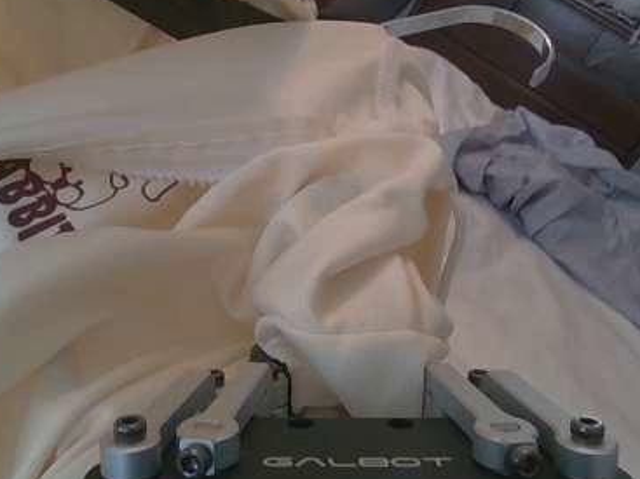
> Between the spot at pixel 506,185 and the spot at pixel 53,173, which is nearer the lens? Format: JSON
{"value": "spot at pixel 53,173"}
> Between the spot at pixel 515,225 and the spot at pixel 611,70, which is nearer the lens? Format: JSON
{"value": "spot at pixel 515,225"}
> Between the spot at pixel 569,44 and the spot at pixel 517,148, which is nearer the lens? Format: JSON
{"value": "spot at pixel 517,148"}
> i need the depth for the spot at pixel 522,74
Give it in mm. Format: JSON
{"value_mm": 2720}
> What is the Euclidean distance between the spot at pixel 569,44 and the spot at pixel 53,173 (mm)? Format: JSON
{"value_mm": 2775}
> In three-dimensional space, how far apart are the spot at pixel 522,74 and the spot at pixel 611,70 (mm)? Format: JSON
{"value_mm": 326}
